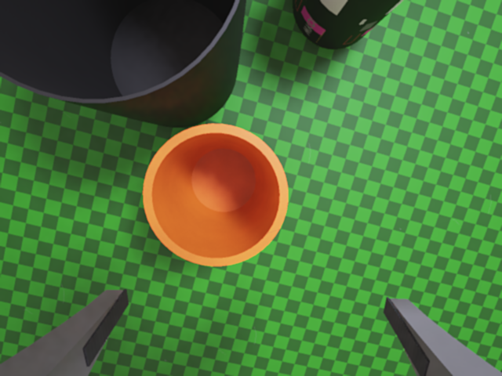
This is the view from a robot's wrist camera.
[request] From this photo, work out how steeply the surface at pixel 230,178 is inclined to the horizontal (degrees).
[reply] 0°
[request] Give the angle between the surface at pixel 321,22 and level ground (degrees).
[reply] 90°
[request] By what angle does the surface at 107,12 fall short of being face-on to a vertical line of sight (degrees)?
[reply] 88°
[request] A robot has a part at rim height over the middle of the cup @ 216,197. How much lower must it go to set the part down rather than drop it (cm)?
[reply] 8.4 cm
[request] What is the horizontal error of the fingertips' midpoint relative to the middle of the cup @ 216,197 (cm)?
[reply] 3.2 cm
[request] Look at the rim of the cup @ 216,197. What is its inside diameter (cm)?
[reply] 6.5 cm
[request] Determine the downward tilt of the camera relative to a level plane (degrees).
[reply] 82°
